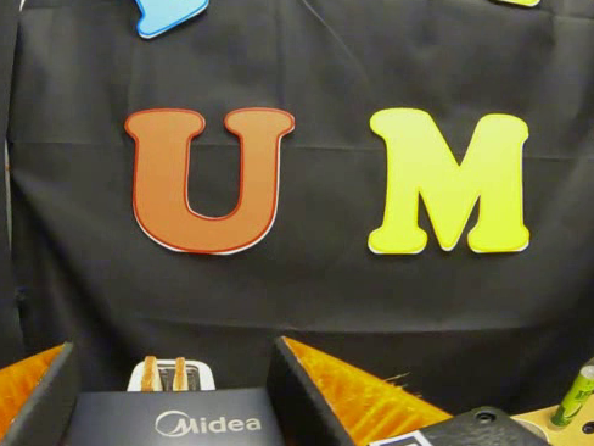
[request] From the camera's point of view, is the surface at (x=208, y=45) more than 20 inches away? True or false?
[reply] true
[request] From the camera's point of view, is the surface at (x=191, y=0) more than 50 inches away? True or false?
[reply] false
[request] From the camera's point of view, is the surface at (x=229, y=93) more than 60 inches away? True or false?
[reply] false
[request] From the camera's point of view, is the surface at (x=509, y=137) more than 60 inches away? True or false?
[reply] false
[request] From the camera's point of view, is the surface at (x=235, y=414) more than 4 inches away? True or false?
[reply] true
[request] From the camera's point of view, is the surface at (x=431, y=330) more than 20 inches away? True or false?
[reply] true
